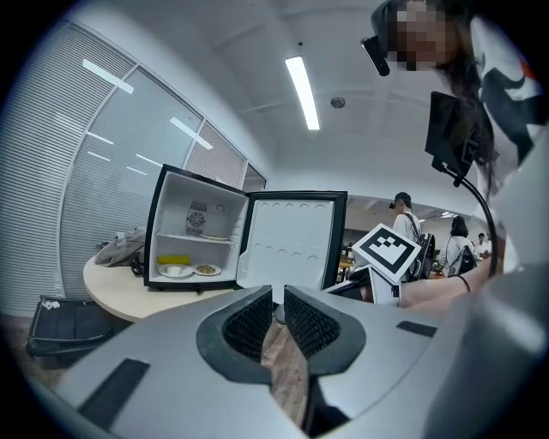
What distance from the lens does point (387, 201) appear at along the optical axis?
2162mm

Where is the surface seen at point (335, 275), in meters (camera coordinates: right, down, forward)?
(0.193, 0.178, 0.375)

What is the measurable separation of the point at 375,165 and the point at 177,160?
11.330 ft

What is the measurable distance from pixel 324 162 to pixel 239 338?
127.15 inches

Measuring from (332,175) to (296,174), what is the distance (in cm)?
84.7

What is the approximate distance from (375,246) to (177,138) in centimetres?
192.1

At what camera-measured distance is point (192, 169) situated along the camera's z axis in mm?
1454

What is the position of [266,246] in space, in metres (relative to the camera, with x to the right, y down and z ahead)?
(-0.038, 0.107, 0.523)

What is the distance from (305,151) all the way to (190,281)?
11.130 ft

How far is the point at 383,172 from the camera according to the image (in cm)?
214.9

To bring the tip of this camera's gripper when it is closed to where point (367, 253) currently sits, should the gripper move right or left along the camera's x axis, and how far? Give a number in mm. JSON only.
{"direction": "right", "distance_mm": 100}

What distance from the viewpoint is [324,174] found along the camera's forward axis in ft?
8.889

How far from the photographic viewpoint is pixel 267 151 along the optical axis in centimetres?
294.0

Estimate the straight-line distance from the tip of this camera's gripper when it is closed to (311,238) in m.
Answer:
0.346

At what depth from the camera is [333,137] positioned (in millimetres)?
2687

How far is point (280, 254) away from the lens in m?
0.489

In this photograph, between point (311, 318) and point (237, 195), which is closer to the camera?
point (311, 318)

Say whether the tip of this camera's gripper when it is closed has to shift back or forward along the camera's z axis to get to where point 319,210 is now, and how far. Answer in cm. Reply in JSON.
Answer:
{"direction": "forward", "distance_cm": 32.6}

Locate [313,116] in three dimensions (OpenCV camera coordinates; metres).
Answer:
(0.580, -1.597, 1.624)

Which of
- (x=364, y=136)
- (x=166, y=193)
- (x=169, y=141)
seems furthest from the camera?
(x=364, y=136)

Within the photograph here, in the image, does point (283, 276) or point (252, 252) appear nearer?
point (283, 276)

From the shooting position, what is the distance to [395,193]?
6.713 feet

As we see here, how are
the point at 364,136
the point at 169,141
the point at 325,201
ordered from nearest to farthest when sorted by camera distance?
the point at 325,201 < the point at 169,141 < the point at 364,136

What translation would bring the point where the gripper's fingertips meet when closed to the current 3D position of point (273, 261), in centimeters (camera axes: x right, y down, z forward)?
(-1.7, 11.1, 38.7)

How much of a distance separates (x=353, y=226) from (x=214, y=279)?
320.7cm

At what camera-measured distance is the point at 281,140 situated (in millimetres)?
3066

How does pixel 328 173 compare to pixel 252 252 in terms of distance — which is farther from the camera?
pixel 328 173
